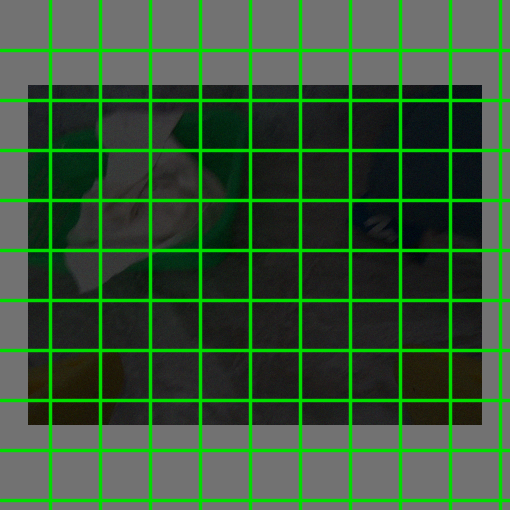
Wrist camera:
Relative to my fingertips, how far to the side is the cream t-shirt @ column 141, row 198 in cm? Left: 17.5 centimeters
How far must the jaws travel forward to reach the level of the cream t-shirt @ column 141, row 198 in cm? 35.1 centimeters
